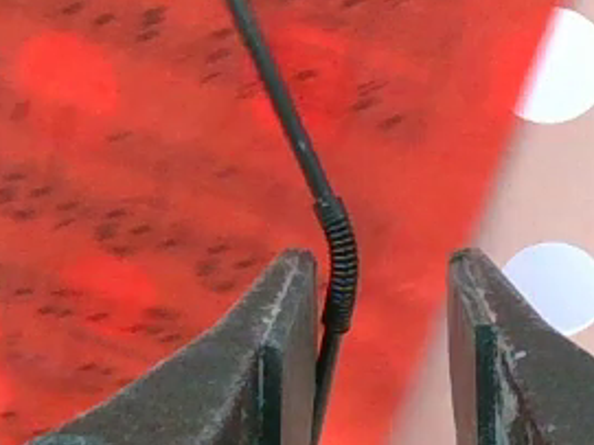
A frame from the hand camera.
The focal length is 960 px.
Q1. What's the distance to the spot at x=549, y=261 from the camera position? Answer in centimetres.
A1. I'd say 17.2cm.

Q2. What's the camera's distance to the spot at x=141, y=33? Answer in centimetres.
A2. 16.6cm.

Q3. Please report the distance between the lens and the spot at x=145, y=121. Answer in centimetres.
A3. Approximately 17.1cm.

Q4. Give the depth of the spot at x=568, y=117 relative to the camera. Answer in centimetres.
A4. About 15.9cm from the camera.

